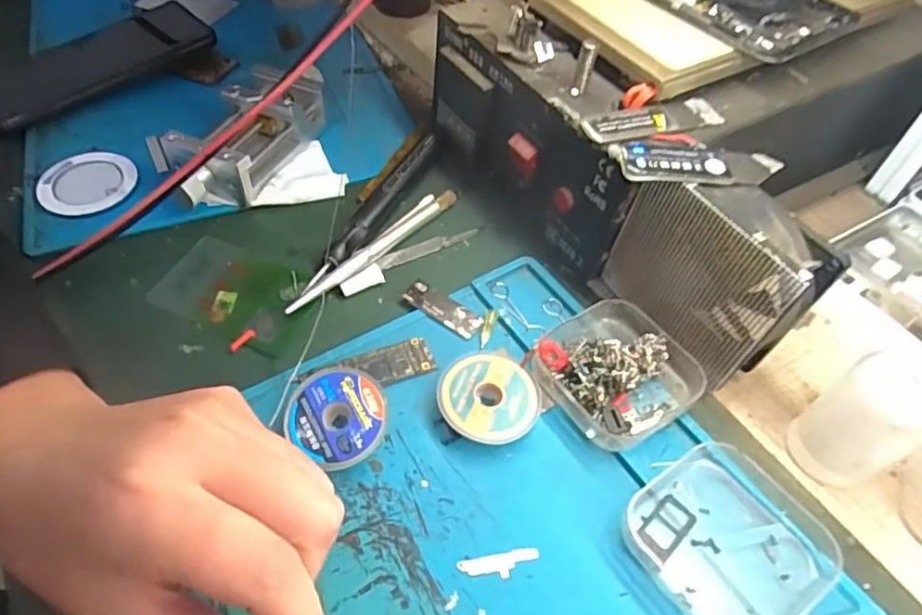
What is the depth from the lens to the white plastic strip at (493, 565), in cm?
23.8
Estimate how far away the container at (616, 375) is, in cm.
28.3
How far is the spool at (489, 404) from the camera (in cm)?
27.8
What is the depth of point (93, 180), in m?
0.378
